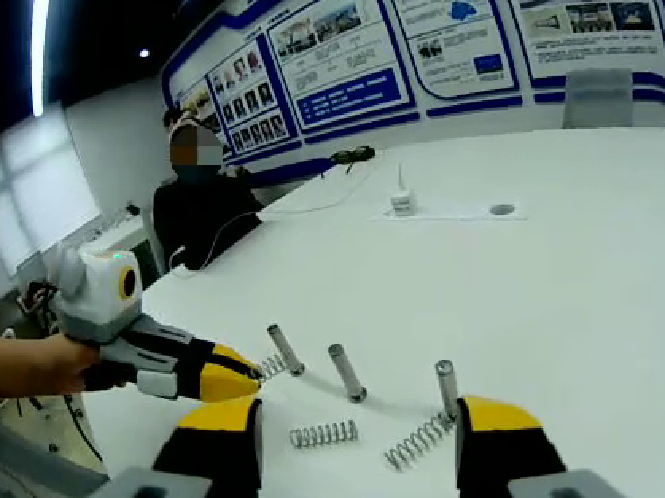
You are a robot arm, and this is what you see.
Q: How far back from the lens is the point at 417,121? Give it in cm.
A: 227
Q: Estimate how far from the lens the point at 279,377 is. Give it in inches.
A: 13
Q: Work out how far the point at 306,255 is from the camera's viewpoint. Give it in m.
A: 0.57
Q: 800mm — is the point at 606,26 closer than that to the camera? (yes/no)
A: no
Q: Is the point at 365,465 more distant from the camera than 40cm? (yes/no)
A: no
